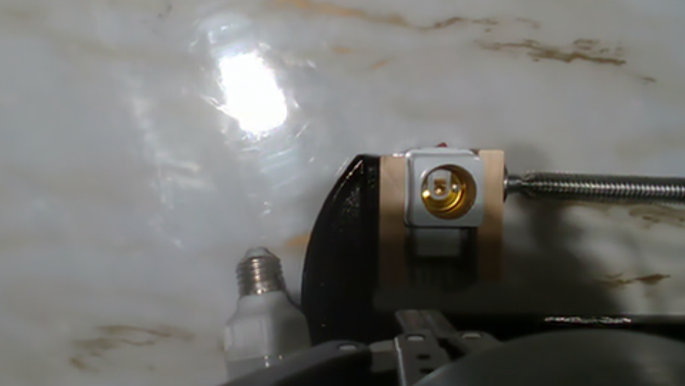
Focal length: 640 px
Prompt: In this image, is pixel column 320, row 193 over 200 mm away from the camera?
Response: Yep

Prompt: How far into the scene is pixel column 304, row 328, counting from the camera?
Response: 371 mm

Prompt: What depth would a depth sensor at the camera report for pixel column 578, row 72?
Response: 398 mm

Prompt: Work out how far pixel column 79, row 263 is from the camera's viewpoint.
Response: 378 mm

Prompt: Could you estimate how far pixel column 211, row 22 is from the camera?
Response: 376 mm

